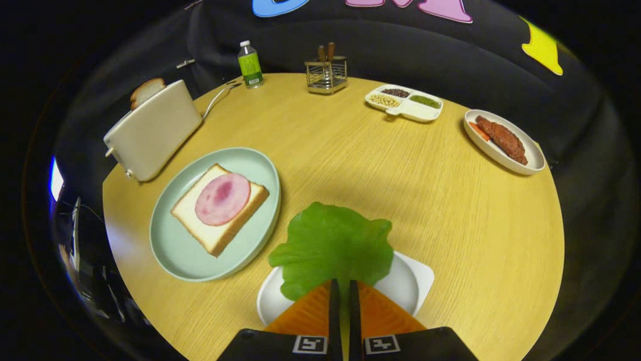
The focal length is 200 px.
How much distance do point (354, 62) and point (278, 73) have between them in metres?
0.315

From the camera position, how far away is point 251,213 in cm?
22.5

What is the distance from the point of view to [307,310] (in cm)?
9.5

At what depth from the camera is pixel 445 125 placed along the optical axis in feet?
1.075

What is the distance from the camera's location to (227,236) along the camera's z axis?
0.203 metres

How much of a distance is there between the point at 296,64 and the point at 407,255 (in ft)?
2.491

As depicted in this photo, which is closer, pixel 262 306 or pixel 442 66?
pixel 262 306

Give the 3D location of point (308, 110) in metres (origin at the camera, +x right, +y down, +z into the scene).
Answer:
(-0.029, -0.172, 0.408)

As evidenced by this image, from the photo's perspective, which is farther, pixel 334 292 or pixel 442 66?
pixel 442 66

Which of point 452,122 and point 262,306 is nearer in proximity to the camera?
point 262,306

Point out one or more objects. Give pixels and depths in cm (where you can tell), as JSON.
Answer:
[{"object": "round wooden table", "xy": [440, 197], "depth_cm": 22.0}, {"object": "pale green plate", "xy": [177, 255]}, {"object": "white tray", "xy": [410, 280]}, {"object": "green lettuce leaf", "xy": [332, 245], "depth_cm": 16.6}, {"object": "wire holder", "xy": [326, 73]}, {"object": "green bottle", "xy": [250, 64], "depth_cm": 49.9}]

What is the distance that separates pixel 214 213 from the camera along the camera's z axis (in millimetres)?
216

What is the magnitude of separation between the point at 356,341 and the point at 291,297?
0.092 meters

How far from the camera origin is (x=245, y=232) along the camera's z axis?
21.4cm

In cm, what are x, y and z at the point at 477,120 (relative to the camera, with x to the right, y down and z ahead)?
(31.4, -15.8, 30.8)

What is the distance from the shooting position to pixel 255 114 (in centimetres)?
43.4

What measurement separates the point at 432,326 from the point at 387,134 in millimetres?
321

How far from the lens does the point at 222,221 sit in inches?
8.19
